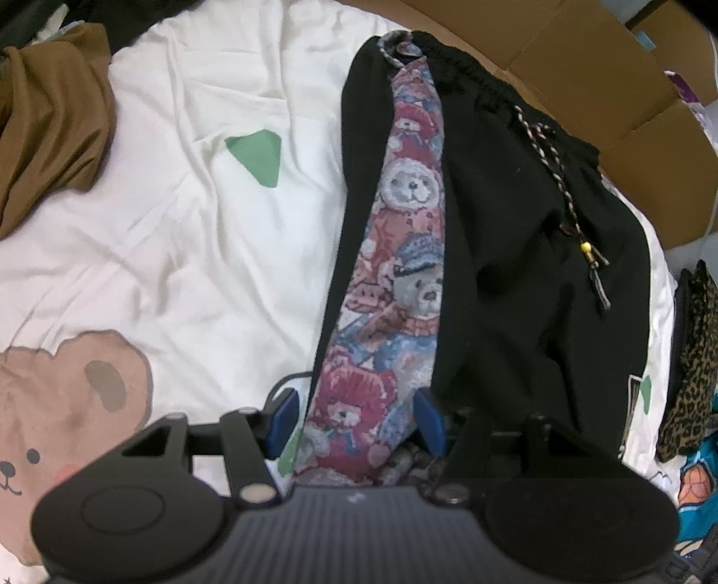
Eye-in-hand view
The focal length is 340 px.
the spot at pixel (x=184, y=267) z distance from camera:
183 millimeters.
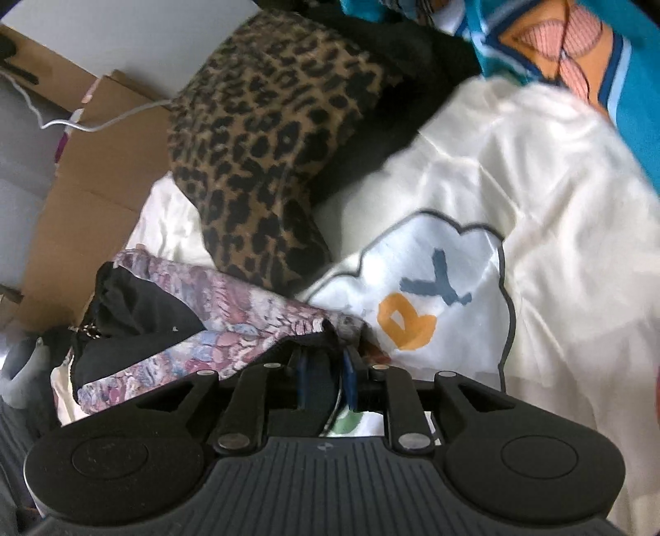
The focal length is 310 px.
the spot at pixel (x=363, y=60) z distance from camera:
183 millimeters.
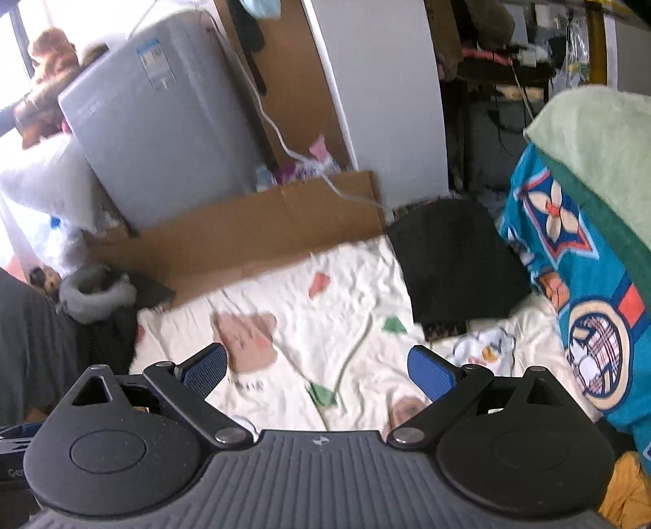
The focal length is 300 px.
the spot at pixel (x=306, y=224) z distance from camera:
836 millimeters.
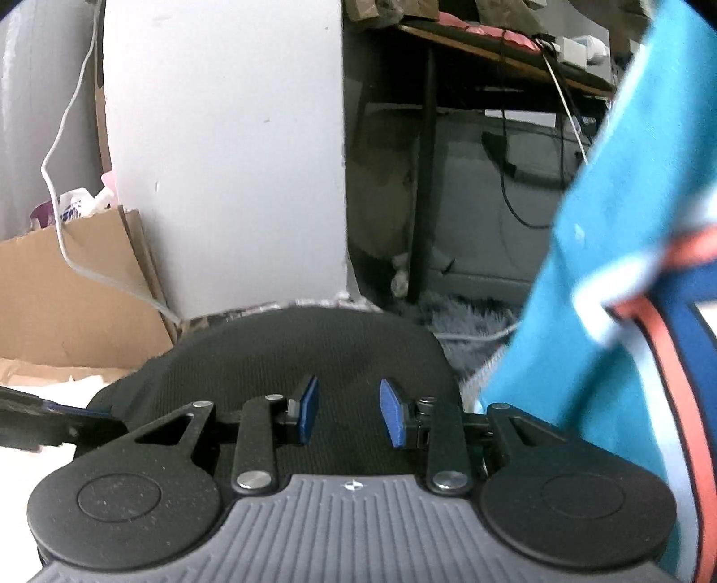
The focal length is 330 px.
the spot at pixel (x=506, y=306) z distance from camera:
477 millimeters.
